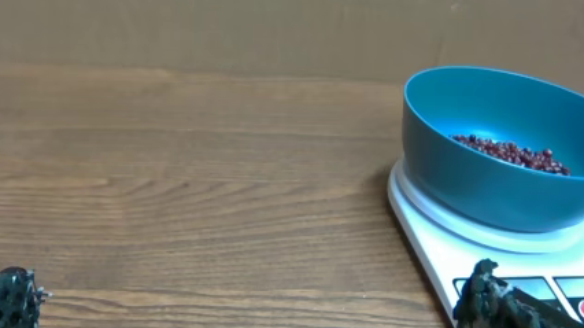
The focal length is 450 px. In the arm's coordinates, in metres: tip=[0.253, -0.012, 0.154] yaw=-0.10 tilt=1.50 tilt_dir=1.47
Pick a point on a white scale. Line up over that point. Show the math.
White scale: pixel (565, 265)
Where the gripper would land: below the image
Error right in the image ≈ 0.230 m
Error up in the image ≈ 0.158 m
Image right, in the arm's axes = (cos(yaw), sin(yaw)) = (cos(-0.10), sin(-0.10)) = (0.995, -0.100)
Image up, in the arm's axes = (-sin(yaw), cos(yaw)) = (0.100, 0.995)
Move = error right · image right + error up · image up = 0.230 · (0.995, -0.100) + 0.158 · (0.100, 0.995) = (0.245, 0.134) m
Goal = tip + move = (0.253, -0.012) + (0.245, 0.134) = (0.498, 0.122) m
Length of the move = √(0.245² + 0.134²) = 0.279 m
Lined up to begin with (within 0.02 m)? 0.279 ≥ 0.02, so no
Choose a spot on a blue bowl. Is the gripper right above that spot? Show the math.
Blue bowl: pixel (502, 106)
Where the gripper would land: below the image
Error right in the image ≈ 0.233 m
Error up in the image ≈ 0.300 m
Image right, in the arm's axes = (cos(yaw), sin(yaw)) = (cos(-0.10), sin(-0.10)) = (0.995, -0.100)
Image up, in the arm's axes = (-sin(yaw), cos(yaw)) = (0.100, 0.995)
Move = error right · image right + error up · image up = 0.233 · (0.995, -0.100) + 0.300 · (0.100, 0.995) = (0.262, 0.275) m
Goal = tip + move = (0.253, -0.012) + (0.262, 0.275) = (0.515, 0.263) m
Length of the move = √(0.262² + 0.275²) = 0.380 m
Lined up (within 0.02 m)? 0.380 ≥ 0.02, so no
